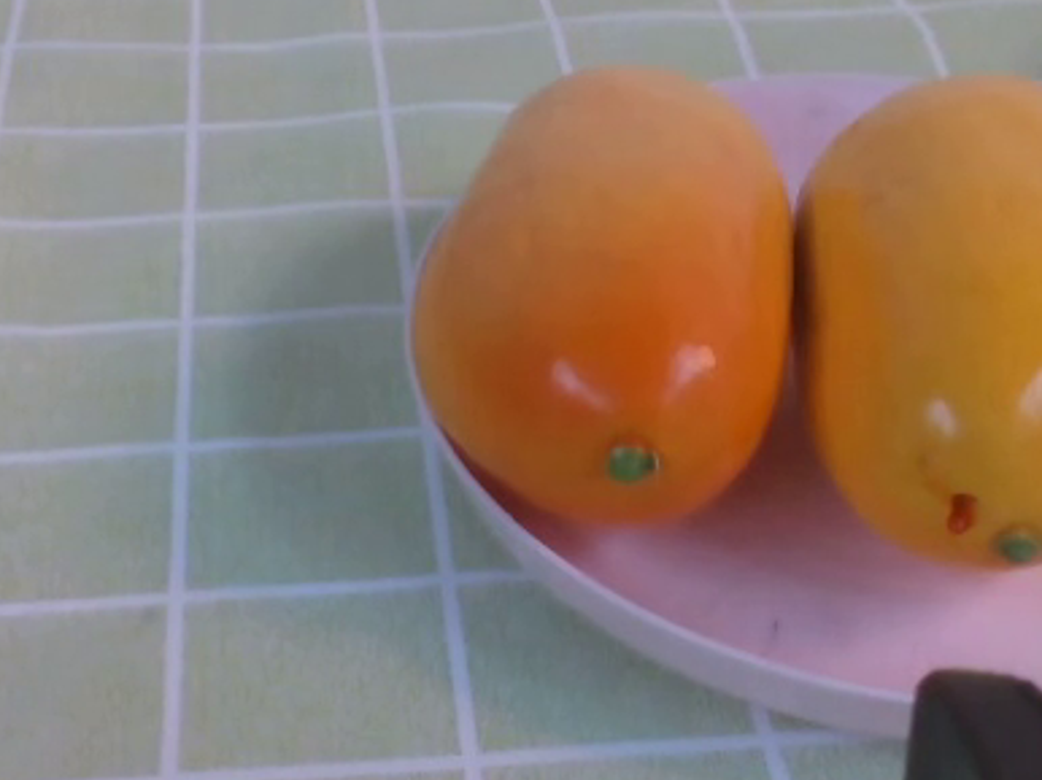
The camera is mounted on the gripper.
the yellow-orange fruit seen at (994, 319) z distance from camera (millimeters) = 252
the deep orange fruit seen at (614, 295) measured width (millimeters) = 66
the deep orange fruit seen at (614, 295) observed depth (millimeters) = 256
